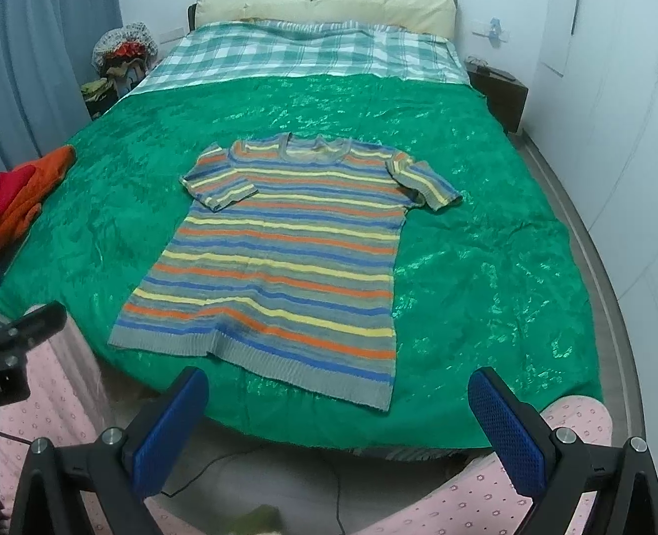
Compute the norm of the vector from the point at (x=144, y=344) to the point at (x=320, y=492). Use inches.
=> approximately 22.5 inches
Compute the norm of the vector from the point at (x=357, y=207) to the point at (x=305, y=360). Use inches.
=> approximately 11.0 inches
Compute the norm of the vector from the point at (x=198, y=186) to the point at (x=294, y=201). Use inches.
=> approximately 8.4 inches
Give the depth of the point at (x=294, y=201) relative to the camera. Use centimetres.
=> approximately 52.6 centimetres
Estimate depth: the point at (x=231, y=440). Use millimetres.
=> approximately 700 millimetres
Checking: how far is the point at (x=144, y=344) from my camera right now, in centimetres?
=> approximately 35.1 centimetres
